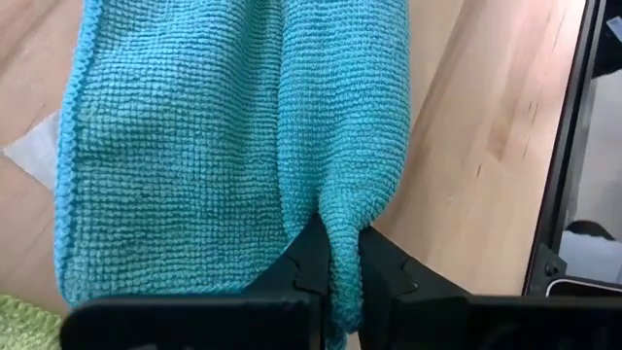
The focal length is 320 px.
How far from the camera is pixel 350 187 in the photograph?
9.5 cm

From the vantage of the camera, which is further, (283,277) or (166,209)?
(166,209)

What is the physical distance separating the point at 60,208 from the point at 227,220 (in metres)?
0.045

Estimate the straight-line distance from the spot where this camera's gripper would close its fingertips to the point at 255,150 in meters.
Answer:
0.042

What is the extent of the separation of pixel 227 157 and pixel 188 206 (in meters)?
0.020

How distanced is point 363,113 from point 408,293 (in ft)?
0.194

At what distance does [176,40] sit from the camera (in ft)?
0.324

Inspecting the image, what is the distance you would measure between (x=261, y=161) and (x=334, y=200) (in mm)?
31

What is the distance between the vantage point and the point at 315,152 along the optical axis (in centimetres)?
10.4

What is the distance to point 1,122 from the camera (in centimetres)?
9.1

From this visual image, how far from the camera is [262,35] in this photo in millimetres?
115

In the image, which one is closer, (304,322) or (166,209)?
(304,322)

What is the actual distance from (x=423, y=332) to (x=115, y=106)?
0.096 metres

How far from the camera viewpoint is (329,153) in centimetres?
10.3

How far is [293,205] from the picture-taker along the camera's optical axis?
10.4cm

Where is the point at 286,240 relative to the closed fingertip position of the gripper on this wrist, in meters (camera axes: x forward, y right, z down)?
(0.000, -0.020, 0.003)

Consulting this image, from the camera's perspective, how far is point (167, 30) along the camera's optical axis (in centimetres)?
10.0

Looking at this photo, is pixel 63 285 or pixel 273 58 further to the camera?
pixel 273 58

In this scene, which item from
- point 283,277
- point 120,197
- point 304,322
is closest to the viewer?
point 304,322

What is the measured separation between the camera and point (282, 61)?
0.111m

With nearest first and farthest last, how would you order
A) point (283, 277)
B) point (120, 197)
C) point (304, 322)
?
point (304, 322), point (283, 277), point (120, 197)

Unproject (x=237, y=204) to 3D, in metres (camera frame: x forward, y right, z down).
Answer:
(0.105, -0.025, 0.009)

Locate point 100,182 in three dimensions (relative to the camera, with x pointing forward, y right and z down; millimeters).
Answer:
(89, -61, 1)

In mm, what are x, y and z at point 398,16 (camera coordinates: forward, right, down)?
(107, 29, -56)
